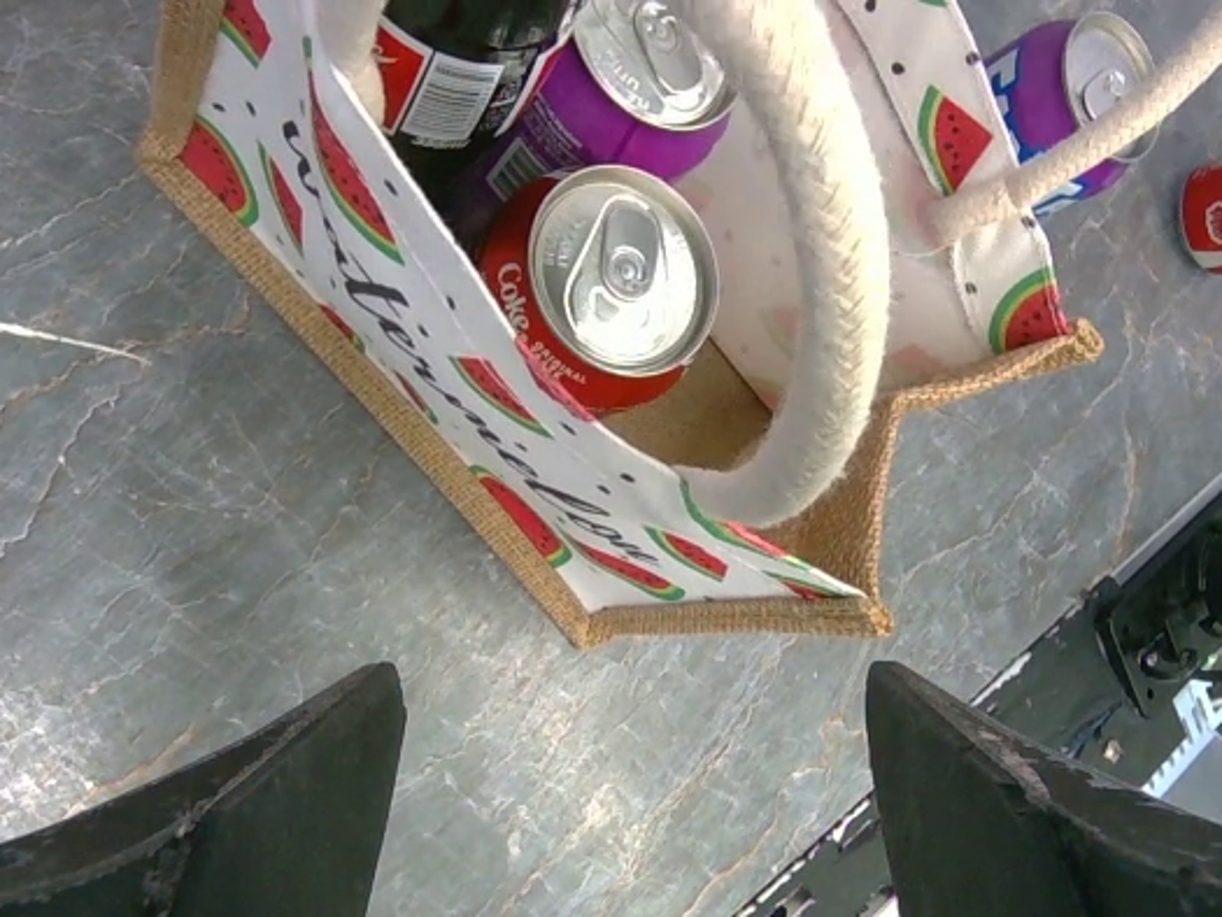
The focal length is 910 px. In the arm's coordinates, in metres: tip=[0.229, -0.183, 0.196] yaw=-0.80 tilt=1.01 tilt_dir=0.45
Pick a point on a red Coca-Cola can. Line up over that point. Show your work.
Red Coca-Cola can: at (599, 261)
Spot straight below the gripper: (393, 640)
Error right in the image ≈ 0.025 m
Error up in the image ≈ 0.097 m
Image right, in the arm's axes = (cos(yaw), sin(yaw)) = (cos(-0.80), sin(-0.80)) = (0.697, -0.717)
Image up, in the arm's axes = (-sin(yaw), cos(yaw)) = (0.717, 0.697)
Move = error right × image right + error up × image up = 0.025 × (0.697, -0.717) + 0.097 × (0.717, 0.697) = (0.087, 0.050) m
Target = tip + move = (0.229, -0.183) + (0.087, 0.050) = (0.316, -0.133) m
Length of the move = √(0.087² + 0.050²) = 0.100 m
Lined up to begin with (within 0.02 m)? 0.100 ≥ 0.02, so no
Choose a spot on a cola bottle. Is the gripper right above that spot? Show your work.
Cola bottle: at (466, 64)
Spot straight below the gripper: (393, 640)
Error right in the image ≈ -0.017 m, ignoring height (the point only appears right of the landing spot because of the viewpoint)
Error up in the image ≈ 0.120 m
Image right, in the arm's axes = (cos(yaw), sin(yaw)) = (cos(-0.80), sin(-0.80)) = (0.697, -0.717)
Image up, in the arm's axes = (-sin(yaw), cos(yaw)) = (0.717, 0.697)
Move = error right × image right + error up × image up = -0.017 × (0.697, -0.717) + 0.120 × (0.717, 0.697) = (0.074, 0.096) m
Target = tip + move = (0.229, -0.183) + (0.074, 0.096) = (0.303, -0.087) m
Length of the move = √(0.074² + 0.096²) = 0.121 m
Lined up (within 0.02 m)? 0.121 ≥ 0.02, so no
